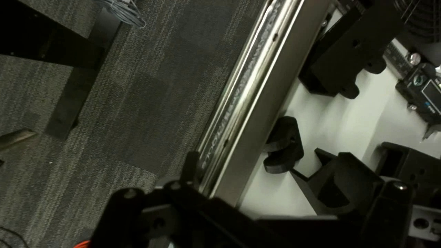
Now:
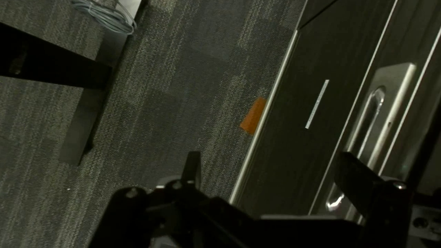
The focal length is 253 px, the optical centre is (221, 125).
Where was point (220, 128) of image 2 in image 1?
[201, 113]
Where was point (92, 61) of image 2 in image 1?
[91, 43]
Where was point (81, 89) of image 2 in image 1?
[69, 67]
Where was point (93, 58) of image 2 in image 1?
[85, 36]
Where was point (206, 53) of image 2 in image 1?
[194, 43]
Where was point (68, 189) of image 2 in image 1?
[50, 163]
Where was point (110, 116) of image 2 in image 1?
[97, 95]
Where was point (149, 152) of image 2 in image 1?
[134, 131]
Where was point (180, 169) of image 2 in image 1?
[162, 149]
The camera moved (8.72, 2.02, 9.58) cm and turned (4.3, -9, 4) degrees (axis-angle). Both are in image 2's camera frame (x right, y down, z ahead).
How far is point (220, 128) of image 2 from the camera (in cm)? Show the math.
In image 1: (201, 113)
Lens distortion: small
Without the rotation = (201, 113) rotated by (-4.3, 9, -4) degrees = (241, 132)
Parallax in x = 241 - 220 = 21 px
Pixels from centre = 241 - 221 = 20 px
Depth = (focal length * move right - pixels from centre * move ahead) / parallax = (253 * 8.72 - 20 * 9.58) / 21 = (2206.16 - 191.6) / 21 = 2014.56 / 21 = 95.9 cm
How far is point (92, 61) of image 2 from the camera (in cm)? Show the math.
In image 1: (91, 43)
Lens distortion: small
Without the rotation = (91, 43) rotated by (-4.3, 9, -4) degrees = (136, 75)
Parallax in x = 136 - 92 = 44 px
Pixels from centre = 136 - 221 = -85 px
Depth = (focal length * move right - pixels from centre * move ahead) / parallax = (253 * 8.72 - (-85) * 9.58) / 44 = (2206.16 - (-814.3)) / 44 = 3020.46 / 44 = 68.6 cm
